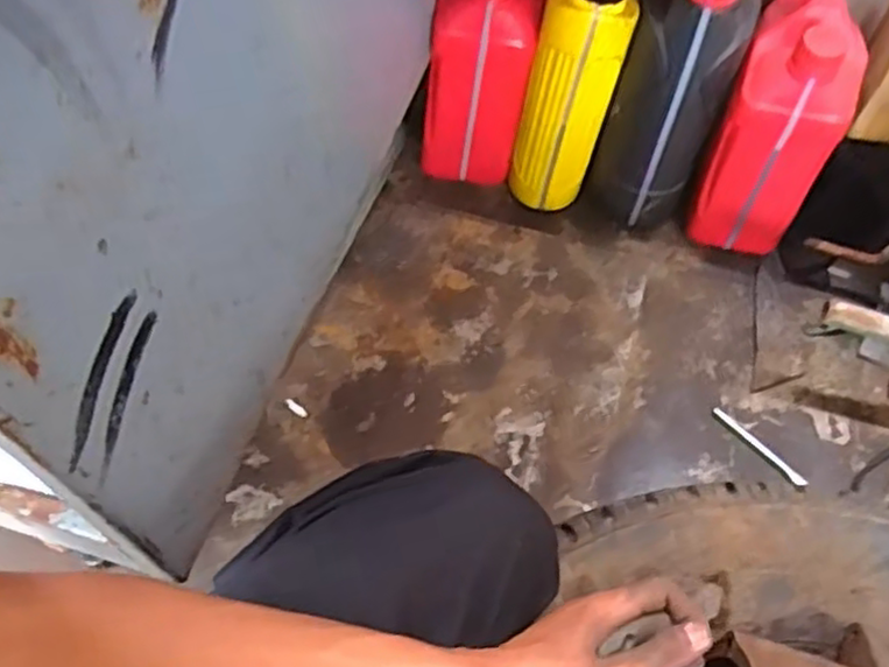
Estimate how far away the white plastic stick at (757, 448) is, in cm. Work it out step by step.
Edge pixels: (712, 407), (806, 488)
Real span ≈ 13.5 cm
Span in pixels = √((806 − 712)² + (488 − 407)²) = 124 px
Focal length ≈ 790 px
Depth = focal length × real span ÷ span in pixels = 790 × 13.5 ÷ 124 = 86.0 cm
